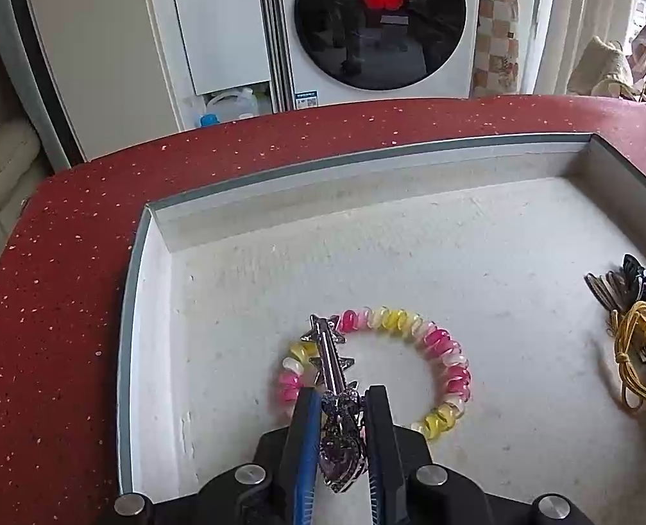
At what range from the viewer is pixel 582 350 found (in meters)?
0.146

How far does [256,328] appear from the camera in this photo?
0.566 feet

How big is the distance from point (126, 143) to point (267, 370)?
0.853 meters

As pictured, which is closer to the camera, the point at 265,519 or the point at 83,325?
the point at 265,519

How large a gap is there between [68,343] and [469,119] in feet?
1.089

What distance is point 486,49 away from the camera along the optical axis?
1.101 metres

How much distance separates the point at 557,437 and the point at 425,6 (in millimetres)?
1161

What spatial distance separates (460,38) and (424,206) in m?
1.100

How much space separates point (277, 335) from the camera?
16.9 cm

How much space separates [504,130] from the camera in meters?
0.291

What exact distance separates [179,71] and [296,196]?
3.141 ft

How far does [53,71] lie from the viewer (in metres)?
0.638

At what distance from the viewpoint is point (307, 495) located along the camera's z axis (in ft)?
0.236

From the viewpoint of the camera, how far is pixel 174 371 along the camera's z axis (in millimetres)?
160

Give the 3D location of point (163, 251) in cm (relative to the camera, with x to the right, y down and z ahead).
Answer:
(-8.5, -0.7, 20.1)

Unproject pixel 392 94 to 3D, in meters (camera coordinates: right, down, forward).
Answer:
(0.207, -0.524, 1.135)

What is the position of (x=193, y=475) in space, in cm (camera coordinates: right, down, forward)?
(-5.0, 7.9, 12.8)

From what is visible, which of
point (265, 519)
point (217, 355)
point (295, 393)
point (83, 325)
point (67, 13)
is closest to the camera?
point (265, 519)

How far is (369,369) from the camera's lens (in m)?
0.151

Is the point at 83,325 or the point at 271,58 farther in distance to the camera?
the point at 271,58

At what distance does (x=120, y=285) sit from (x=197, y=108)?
1.027 meters

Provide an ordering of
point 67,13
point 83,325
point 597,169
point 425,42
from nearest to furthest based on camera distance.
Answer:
point 83,325 → point 597,169 → point 67,13 → point 425,42

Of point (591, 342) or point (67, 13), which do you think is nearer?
point (591, 342)
